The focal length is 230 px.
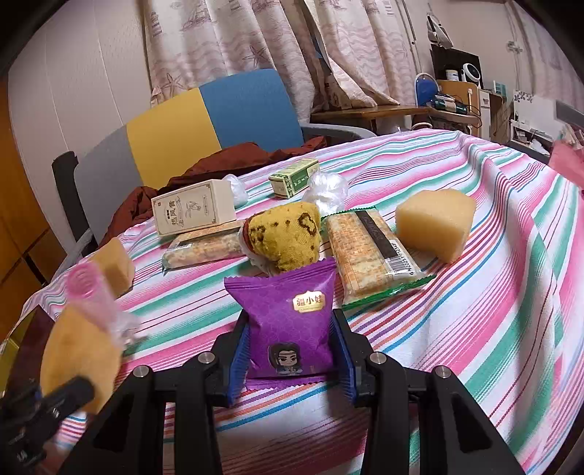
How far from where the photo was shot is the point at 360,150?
1.281 ft

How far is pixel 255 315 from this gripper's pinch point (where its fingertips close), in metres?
0.04

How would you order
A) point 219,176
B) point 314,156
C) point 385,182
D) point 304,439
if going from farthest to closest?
point 219,176 > point 314,156 > point 385,182 > point 304,439

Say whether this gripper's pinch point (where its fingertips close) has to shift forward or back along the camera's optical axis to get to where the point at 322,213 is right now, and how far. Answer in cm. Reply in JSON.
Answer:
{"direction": "forward", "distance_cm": 7.3}

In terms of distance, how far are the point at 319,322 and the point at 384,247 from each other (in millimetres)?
76

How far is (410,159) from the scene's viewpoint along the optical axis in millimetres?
311

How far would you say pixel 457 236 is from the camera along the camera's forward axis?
0.372 feet

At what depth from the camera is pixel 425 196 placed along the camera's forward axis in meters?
0.15

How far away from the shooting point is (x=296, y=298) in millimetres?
99

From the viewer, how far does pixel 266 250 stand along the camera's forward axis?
5.55 inches

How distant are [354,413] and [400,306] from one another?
0.07 m

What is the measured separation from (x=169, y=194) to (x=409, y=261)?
0.25 meters

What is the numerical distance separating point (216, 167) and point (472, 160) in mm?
556

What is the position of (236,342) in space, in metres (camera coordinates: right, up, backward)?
(-0.022, -0.036, -0.087)

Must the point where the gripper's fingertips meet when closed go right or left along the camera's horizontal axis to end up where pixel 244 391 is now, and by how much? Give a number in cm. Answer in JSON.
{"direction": "left", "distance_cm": 2.6}

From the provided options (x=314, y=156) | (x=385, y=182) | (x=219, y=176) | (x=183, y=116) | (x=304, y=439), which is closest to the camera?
(x=304, y=439)

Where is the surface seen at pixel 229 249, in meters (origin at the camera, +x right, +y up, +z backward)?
(-0.057, 0.006, -0.205)

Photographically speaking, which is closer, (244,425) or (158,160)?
(244,425)

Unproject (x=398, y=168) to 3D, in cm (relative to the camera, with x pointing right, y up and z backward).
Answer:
(16.2, 12.9, -29.0)

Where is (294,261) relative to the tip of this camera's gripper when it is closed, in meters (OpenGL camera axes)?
(0.001, 0.033, -0.011)

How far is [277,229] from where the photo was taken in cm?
13.8

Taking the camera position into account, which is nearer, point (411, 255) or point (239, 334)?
point (239, 334)

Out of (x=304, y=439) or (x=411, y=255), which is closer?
(x=304, y=439)

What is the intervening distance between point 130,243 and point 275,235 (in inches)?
13.72

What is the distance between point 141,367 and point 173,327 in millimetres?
93

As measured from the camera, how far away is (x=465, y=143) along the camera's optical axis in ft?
0.98

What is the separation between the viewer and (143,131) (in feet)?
2.34
